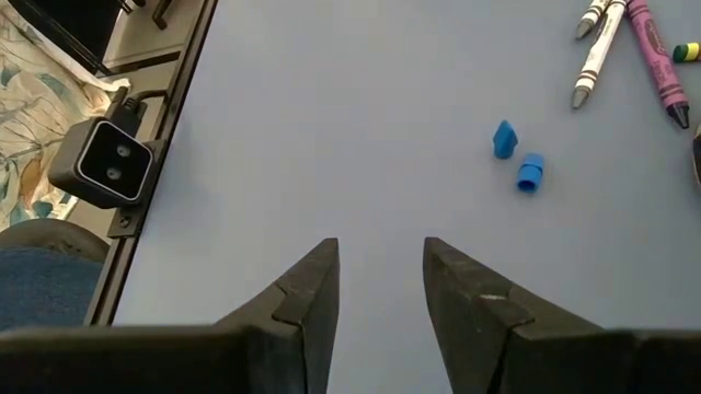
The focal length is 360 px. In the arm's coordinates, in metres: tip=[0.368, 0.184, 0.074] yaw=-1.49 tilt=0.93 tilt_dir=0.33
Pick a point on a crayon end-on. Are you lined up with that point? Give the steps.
Crayon end-on: at (677, 109)
Spot straight below the gripper: (422, 310)
Offset right in the image: about 0.135 m
Offset up in the image: about 0.087 m
Image right, in the arm's axes = (cos(yaw), sin(yaw)) = (cos(-1.49), sin(-1.49)) = (0.081, -0.997)
Image up, in the arm's axes = (-sin(yaw), cos(yaw)) = (0.997, 0.081)
Move = offset right * image right + offset up * image up = 0.135 * (0.081, -0.997) + 0.087 * (0.997, 0.081) = (0.098, -0.128) m
Target = tip + move = (0.368, 0.184) + (0.098, -0.128) = (0.466, 0.056) m
Distance to move = sqrt(0.098^2 + (-0.128)^2) = 0.161 m
Lined up (within 0.02 m)? 0.161 >= 0.02, so no
